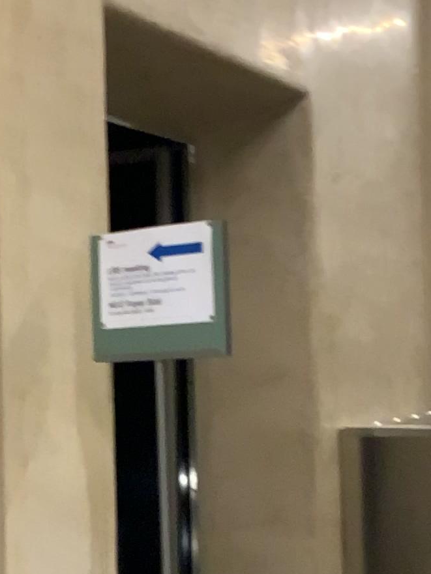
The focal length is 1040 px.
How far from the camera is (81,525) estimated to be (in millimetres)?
3307

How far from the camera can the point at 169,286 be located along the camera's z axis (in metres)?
3.09

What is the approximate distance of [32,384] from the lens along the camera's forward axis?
317 cm

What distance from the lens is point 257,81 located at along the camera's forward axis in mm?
4883

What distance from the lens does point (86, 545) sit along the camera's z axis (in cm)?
332

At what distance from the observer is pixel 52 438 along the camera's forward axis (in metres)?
3.22

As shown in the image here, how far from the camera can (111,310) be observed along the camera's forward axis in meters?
3.16

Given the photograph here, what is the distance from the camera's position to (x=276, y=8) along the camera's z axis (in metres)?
5.03
